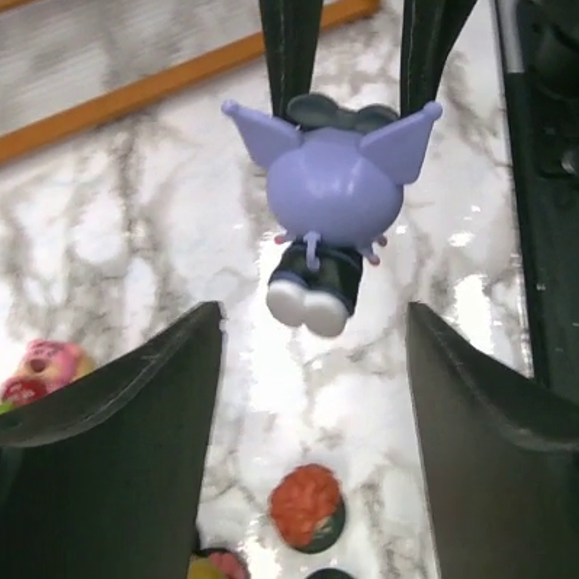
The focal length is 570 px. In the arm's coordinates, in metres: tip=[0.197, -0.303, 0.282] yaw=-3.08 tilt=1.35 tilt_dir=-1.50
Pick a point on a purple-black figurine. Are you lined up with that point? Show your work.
Purple-black figurine: pixel (341, 164)
Spot straight below the gripper: (310, 315)
Error right in the image ≈ 0.010 m
Error up in the image ≈ 0.027 m
Image right, in the arm's axes = (cos(yaw), sin(yaw)) = (cos(-3.08), sin(-3.08)) = (-0.998, -0.062)
Image up, in the arm's axes = (-sin(yaw), cos(yaw)) = (0.062, -0.998)
Move = error right × image right + error up × image up = 0.010 × (-0.998, -0.062) + 0.027 × (0.062, -0.998) = (-0.008, -0.028) m
Target = tip + move = (0.197, -0.303) + (-0.008, -0.028) = (0.189, -0.331) m
Length of the move = √((-0.008)² + (-0.028)²) = 0.029 m
Lined up (within 0.02 m)? 0.029 ≥ 0.02, so no
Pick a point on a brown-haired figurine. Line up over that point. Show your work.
Brown-haired figurine: pixel (306, 501)
Spot straight below the gripper: (310, 315)
Error right in the image ≈ -0.020 m
Error up in the image ≈ -0.036 m
Image right, in the arm's axes = (cos(yaw), sin(yaw)) = (cos(-3.08), sin(-3.08)) = (-0.998, -0.062)
Image up, in the arm's axes = (-sin(yaw), cos(yaw)) = (0.062, -0.998)
Move = error right × image right + error up × image up = -0.020 × (-0.998, -0.062) + (-0.036) × (0.062, -0.998) = (0.018, 0.037) m
Target = tip + move = (0.197, -0.303) + (0.018, 0.037) = (0.215, -0.266) m
Length of the move = √(0.018² + 0.037²) = 0.041 m
Already lined up (within 0.02 m)? 0.041 ≥ 0.02, so no
